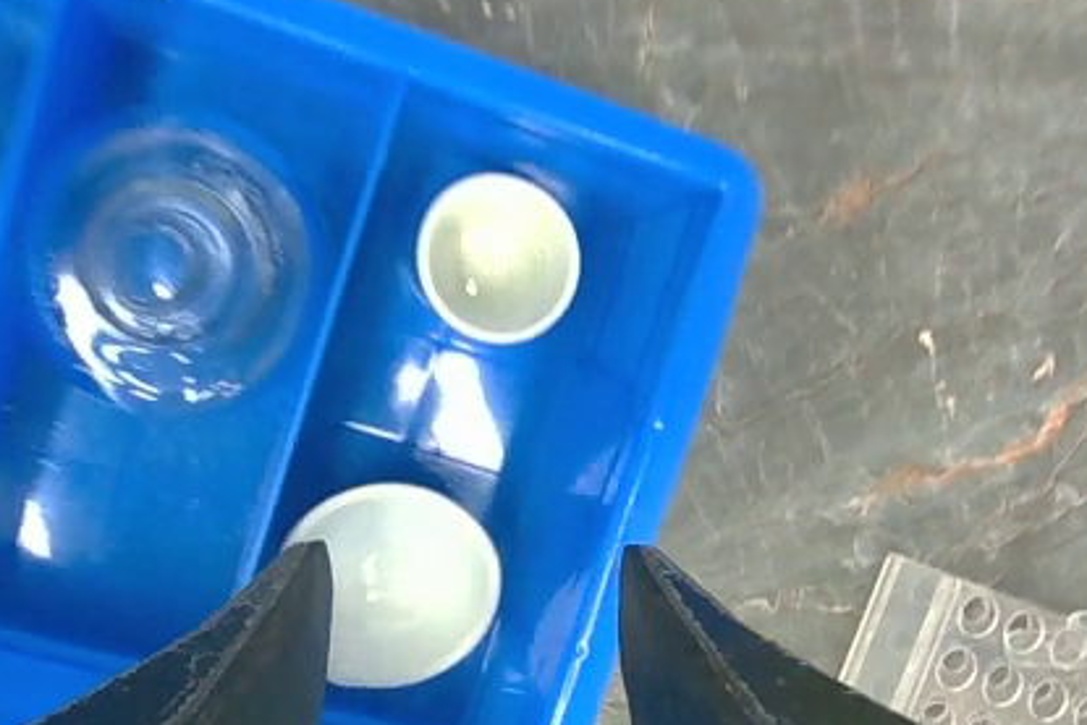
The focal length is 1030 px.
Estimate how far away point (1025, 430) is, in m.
0.364
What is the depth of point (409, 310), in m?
0.320
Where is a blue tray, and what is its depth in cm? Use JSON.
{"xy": [69, 532], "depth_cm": 30.9}
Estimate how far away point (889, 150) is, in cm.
34.2
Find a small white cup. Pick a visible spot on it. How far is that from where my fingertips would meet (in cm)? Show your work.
Where the fingertips would meet: at (473, 567), depth: about 14.9 cm
Small white cup: at (496, 244), depth: about 28.4 cm
Forward = object depth - fingertip depth = 28.4 - 14.9 = 13.5 cm
Right of the fingertips: about 0.4 cm
Down from the fingertips: about -7.0 cm
Total distance = sqrt(forward^2 + right^2 + down^2) = sqrt(13.5^2 + 0.4^2 + (-7.0)^2) = 15.2 cm
